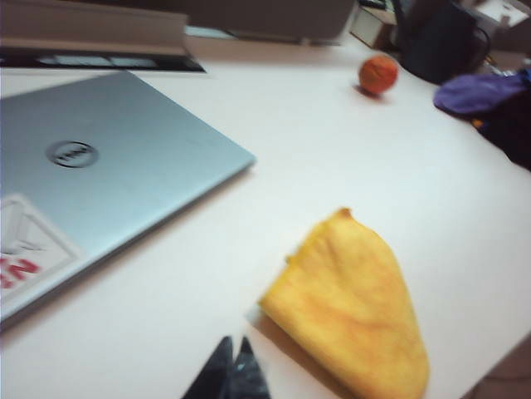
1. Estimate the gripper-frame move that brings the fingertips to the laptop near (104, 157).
Left 6.3 inches / down 2.6 inches / forward 11.1 inches.
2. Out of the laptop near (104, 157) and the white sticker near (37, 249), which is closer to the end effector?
The white sticker.
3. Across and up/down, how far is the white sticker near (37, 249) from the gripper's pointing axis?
Left 6.6 inches / down 3.5 inches.
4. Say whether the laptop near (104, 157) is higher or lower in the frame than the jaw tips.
Higher.
